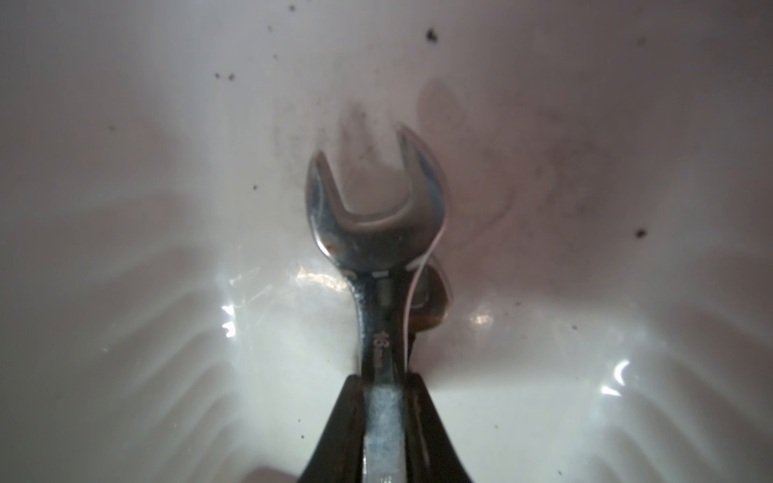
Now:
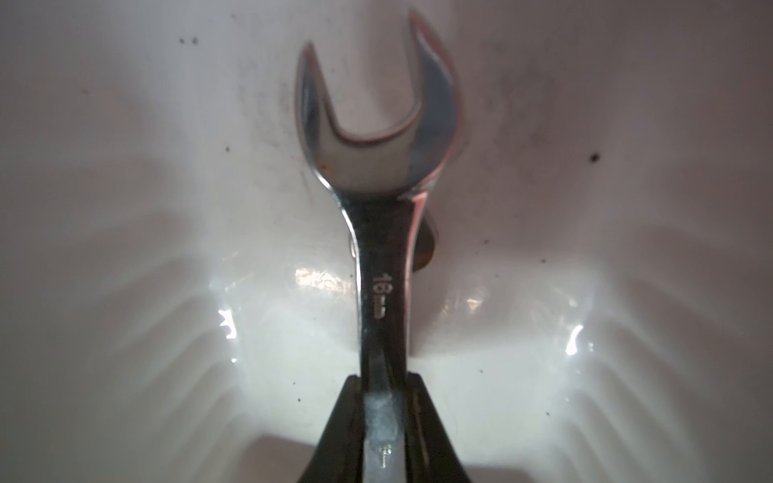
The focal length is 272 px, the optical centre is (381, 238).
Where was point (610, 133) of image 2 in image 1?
[661, 212]
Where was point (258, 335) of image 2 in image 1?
[266, 370]
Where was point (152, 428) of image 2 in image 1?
[151, 473]
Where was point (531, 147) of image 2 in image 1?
[575, 216]
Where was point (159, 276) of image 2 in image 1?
[171, 315]
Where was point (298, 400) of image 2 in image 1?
[302, 437]
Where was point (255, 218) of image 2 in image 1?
[276, 258]
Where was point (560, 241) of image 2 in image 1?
[593, 309]
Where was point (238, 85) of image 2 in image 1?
[273, 127]
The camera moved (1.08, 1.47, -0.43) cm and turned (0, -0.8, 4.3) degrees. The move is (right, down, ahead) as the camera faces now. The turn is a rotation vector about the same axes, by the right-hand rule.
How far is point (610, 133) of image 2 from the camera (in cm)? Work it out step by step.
In image 1: (661, 212)
Lens distortion: small
Corrected for the turn = (661, 212) rotated by (0, 0.8, -4.3) degrees = (666, 190)
Shift in y = 190 - 133 = 57 px
Pixels from centre = 190 - 238 = -48 px
Depth = (focal length · move down - pixels from centre · move ahead) / shift = (272 · 1.47 - (-48) · (-0.43)) / 57 = (399.84 - 20.64) / 57 = 379.2 / 57 = 6.7 cm
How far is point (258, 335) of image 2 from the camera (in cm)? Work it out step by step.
In image 1: (266, 370)
Lens distortion: small, but non-square pixels can throw off triangulation
Depth ≈ 11.4 cm
